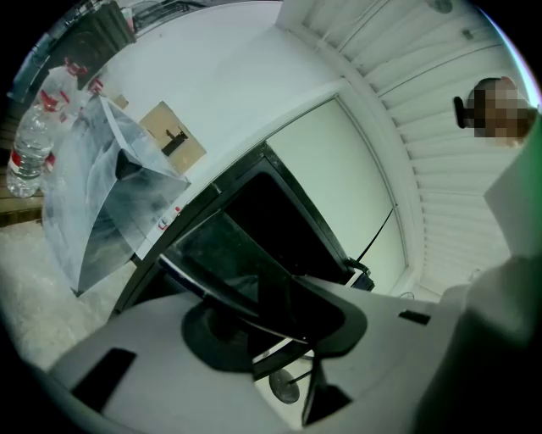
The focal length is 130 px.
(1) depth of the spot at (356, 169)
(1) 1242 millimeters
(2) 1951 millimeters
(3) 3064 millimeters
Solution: 1
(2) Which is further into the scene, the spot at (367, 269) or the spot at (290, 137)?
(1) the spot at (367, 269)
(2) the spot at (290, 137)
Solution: 2
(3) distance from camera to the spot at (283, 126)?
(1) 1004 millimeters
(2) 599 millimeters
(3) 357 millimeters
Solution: 1
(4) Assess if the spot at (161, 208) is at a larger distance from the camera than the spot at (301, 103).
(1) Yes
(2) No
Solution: 2
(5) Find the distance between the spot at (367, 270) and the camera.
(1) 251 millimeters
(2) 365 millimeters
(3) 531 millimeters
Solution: 1
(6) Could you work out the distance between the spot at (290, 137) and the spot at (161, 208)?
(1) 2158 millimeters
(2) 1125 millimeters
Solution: 2
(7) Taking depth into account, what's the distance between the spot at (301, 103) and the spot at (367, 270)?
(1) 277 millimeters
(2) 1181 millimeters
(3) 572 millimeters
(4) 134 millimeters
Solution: 2
